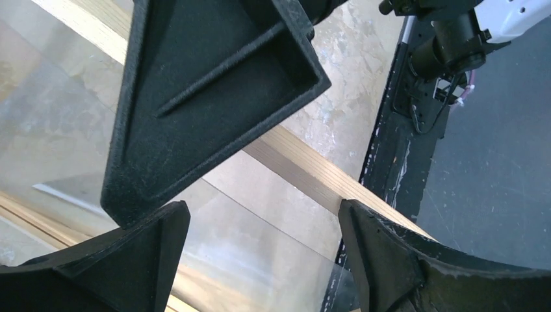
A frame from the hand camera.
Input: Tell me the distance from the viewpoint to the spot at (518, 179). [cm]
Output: roughly 52.1 centimeters
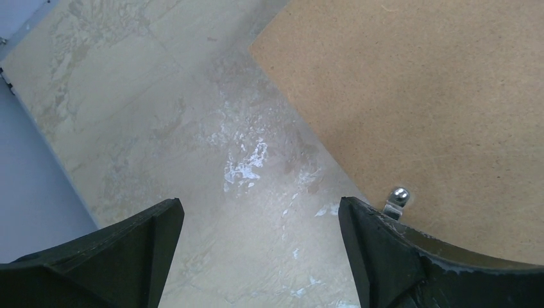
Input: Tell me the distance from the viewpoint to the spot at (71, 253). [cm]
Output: roughly 7.3 centimeters
